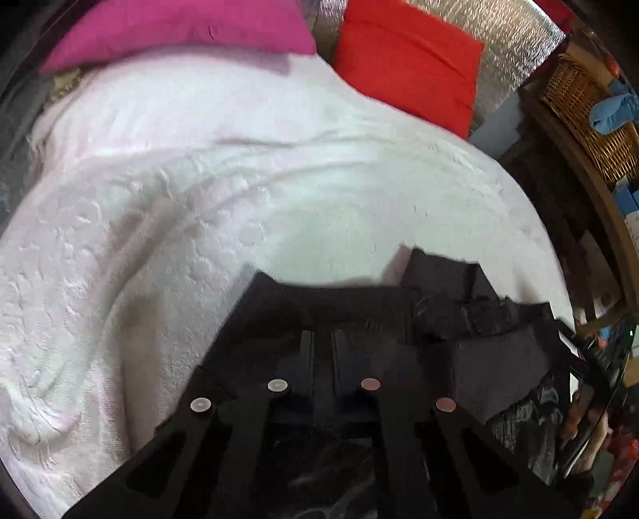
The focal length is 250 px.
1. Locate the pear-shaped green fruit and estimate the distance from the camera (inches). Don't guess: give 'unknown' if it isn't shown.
unknown
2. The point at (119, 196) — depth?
Approx. 7.0 in.
